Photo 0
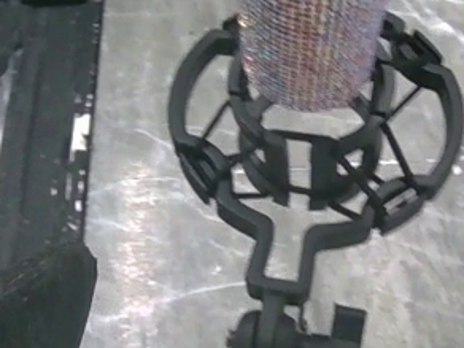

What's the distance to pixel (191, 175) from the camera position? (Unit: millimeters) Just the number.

219

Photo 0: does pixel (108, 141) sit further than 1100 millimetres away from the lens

No.

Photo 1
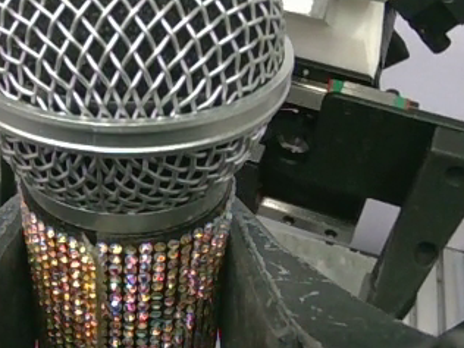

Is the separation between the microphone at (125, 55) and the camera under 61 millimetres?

No.

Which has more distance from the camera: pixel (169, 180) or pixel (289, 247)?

pixel (289, 247)

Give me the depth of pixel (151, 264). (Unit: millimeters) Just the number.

101

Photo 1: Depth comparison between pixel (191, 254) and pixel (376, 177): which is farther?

pixel (376, 177)

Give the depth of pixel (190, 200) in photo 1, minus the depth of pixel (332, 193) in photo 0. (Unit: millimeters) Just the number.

-120

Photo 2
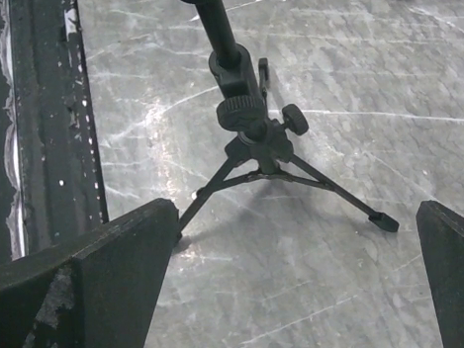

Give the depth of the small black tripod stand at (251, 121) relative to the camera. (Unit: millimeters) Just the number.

197

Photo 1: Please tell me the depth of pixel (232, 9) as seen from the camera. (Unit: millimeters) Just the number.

83

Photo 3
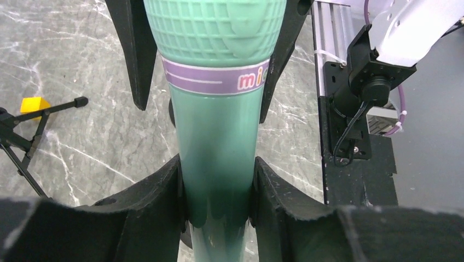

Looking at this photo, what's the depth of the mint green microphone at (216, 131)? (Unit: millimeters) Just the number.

87

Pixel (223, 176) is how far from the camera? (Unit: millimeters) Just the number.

99

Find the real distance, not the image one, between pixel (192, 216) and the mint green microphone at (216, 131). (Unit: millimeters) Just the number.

56

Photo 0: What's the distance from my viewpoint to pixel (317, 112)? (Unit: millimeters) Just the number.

193

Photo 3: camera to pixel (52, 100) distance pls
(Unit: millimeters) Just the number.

386

